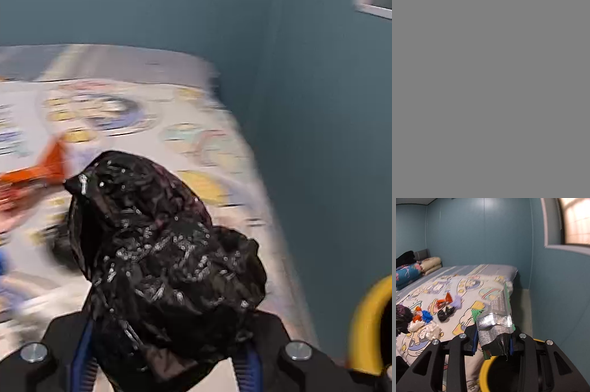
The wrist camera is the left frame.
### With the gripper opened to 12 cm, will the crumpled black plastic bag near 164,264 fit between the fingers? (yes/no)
Yes

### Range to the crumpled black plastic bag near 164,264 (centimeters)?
~8.5 cm

